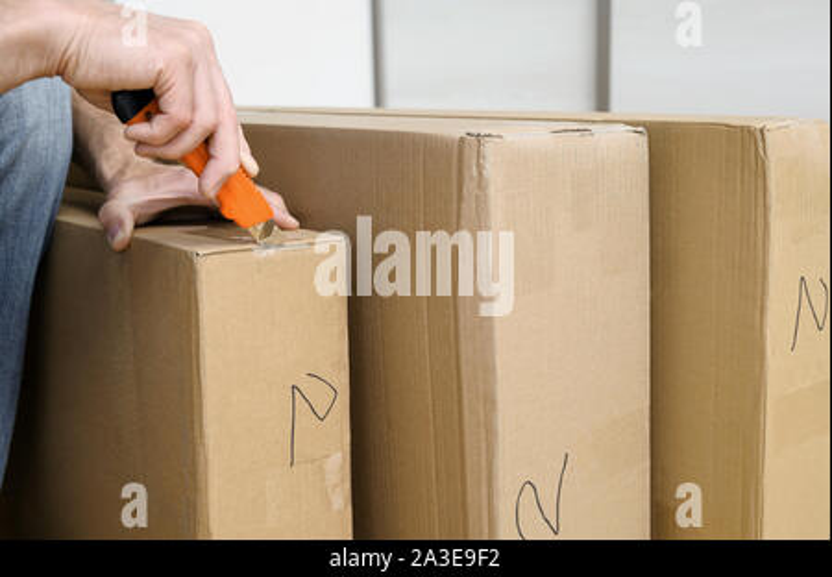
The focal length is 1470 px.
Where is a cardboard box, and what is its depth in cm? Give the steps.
Location: (461, 363)
Endpoints: (416, 119), (557, 537)
Apparent span = √((557 − 416)² + (537 − 119)²) = 441 px
Real span ≈ 34.4 cm
Depth = focal length × real span ÷ apparent span = 1470 × 34.4 ÷ 441 = 114.7 cm
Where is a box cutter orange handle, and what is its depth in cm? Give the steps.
Location: (196, 159)
Endpoints: (119, 91), (265, 220)
Apparent span = √((265 − 119)² + (220 − 91)²) = 195 px
Real span ≈ 14.8 cm
Depth = focal length × real span ÷ apparent span = 1470 × 14.8 ÷ 195 = 111.6 cm
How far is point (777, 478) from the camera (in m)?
1.217
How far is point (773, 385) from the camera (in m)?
1.194
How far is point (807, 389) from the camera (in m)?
1.242
